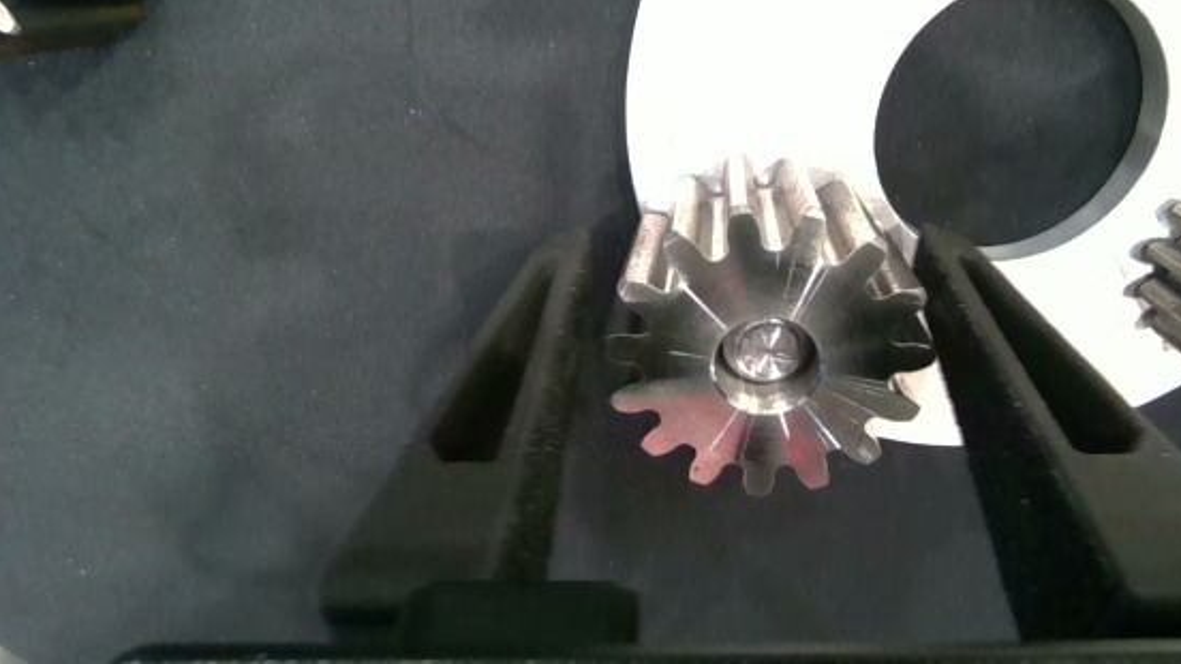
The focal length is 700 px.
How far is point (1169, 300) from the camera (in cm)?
12.4
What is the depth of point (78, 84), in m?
0.129
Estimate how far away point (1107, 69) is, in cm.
12.1
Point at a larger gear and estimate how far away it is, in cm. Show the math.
Position in the image: (771, 288)
Edges: (619, 284), (899, 370)
Span in the image = √((899 - 619)² + (370 - 284)²) = 293 px
Physical span ≈ 4.3 cm
Depth = focal length · physical span / span in the image = 700 · 4.3 / 293 = 10.3 cm
